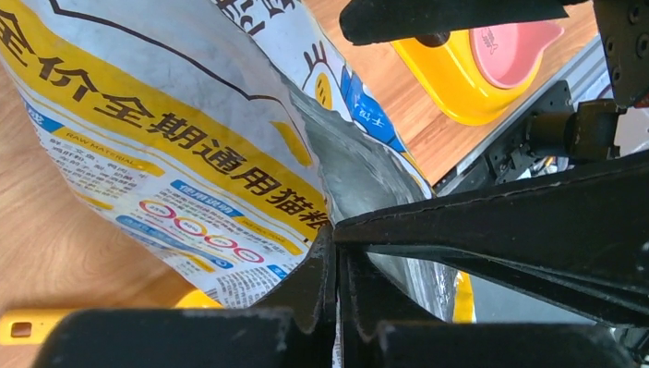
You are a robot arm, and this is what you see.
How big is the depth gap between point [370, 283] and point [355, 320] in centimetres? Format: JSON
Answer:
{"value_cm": 2.3}
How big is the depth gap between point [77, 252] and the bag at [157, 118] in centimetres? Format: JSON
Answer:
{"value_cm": 18.6}
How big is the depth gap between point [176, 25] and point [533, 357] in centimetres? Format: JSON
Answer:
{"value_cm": 7.9}
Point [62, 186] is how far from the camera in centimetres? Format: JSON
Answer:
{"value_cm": 30.6}
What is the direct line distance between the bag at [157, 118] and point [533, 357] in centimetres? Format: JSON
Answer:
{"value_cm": 12.7}
